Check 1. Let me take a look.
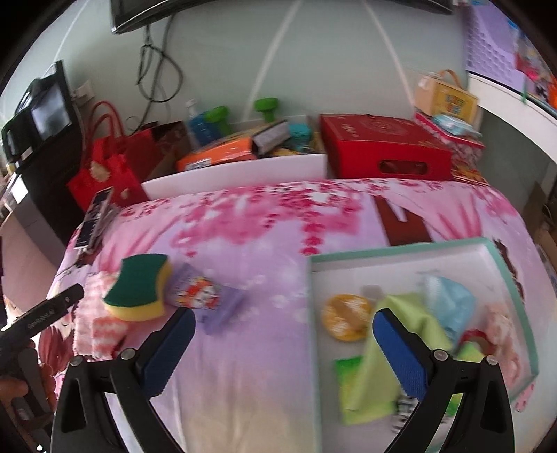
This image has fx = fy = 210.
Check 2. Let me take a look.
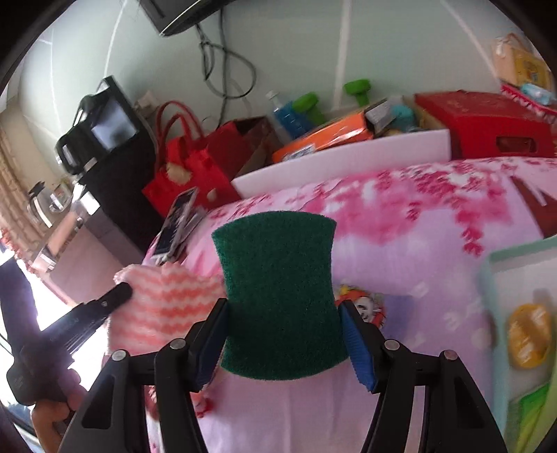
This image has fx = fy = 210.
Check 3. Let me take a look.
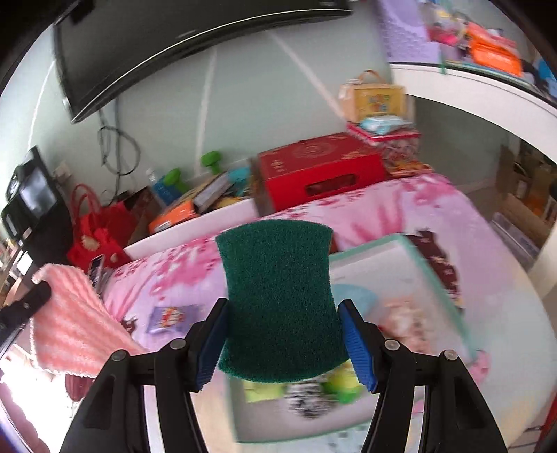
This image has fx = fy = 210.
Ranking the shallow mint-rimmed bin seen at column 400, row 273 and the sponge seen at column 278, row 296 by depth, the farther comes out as the shallow mint-rimmed bin.
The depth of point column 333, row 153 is 55.0 cm.
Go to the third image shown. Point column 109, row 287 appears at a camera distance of 44.9 cm.
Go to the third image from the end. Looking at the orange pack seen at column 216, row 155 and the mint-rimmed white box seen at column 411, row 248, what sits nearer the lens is the mint-rimmed white box.
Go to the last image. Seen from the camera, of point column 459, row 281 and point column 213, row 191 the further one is point column 213, row 191.
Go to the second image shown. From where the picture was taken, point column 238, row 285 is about 10.7 cm away.
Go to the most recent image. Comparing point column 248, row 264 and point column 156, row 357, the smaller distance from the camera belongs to point column 156, row 357.
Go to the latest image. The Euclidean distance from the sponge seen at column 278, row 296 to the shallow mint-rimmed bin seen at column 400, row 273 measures 25.1 cm.
